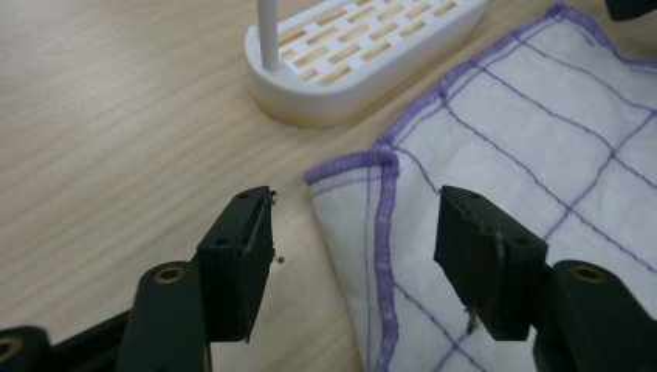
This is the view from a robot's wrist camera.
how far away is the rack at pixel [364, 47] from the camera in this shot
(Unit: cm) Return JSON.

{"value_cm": 18.4}

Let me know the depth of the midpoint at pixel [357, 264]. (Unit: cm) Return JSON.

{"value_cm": 13.9}

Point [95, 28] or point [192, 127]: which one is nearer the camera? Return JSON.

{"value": "point [192, 127]"}

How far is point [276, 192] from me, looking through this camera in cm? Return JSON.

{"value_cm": 14.8}

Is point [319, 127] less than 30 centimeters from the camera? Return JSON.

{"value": true}

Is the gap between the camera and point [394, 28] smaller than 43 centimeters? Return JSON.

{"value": true}

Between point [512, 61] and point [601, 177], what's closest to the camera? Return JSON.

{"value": "point [601, 177]"}

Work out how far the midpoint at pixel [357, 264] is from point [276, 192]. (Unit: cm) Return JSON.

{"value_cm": 4.6}

